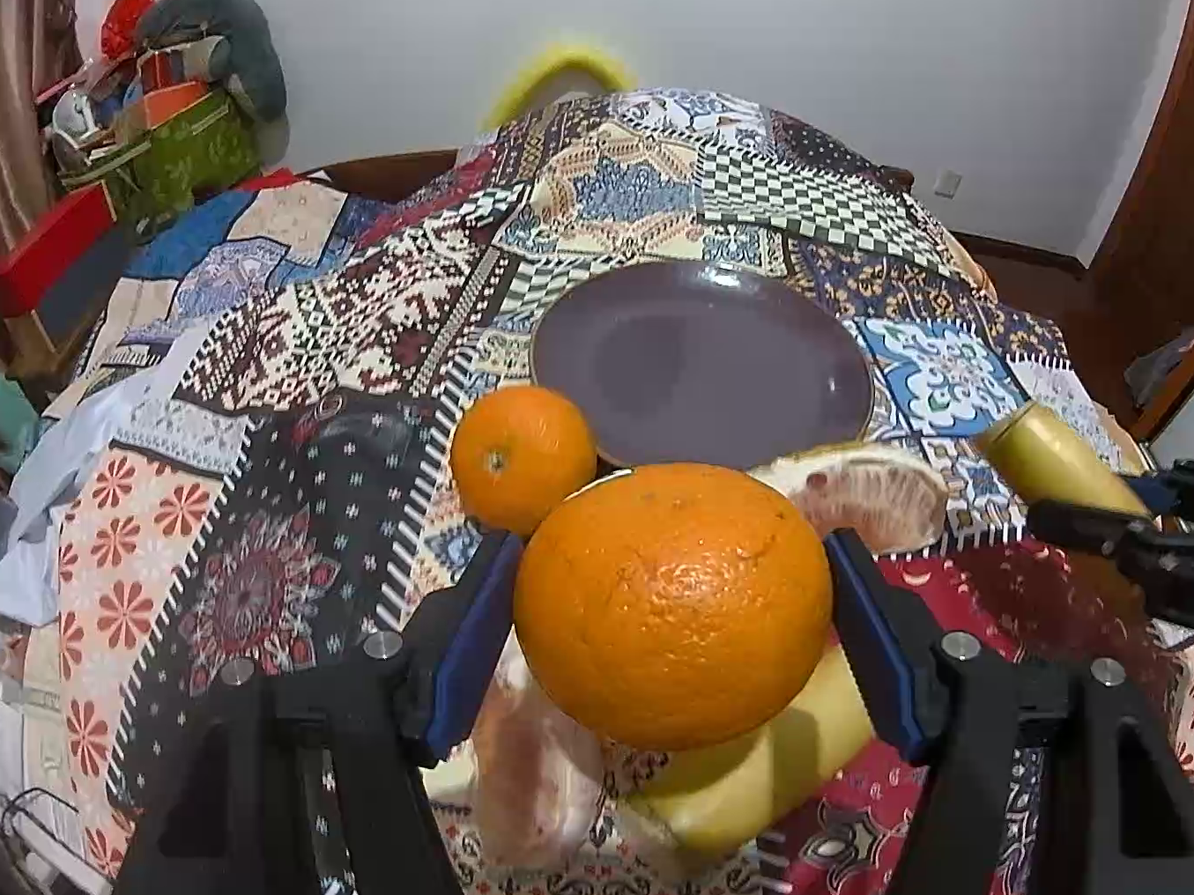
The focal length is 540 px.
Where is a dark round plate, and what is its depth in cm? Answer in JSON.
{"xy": [690, 360], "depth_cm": 32.0}
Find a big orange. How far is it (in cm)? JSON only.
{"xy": [671, 610], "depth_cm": 8.6}
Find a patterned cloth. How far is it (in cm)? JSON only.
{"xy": [274, 512], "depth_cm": 20.7}
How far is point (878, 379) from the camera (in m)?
0.32
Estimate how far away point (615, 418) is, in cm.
27.5
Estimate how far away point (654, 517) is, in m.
0.10
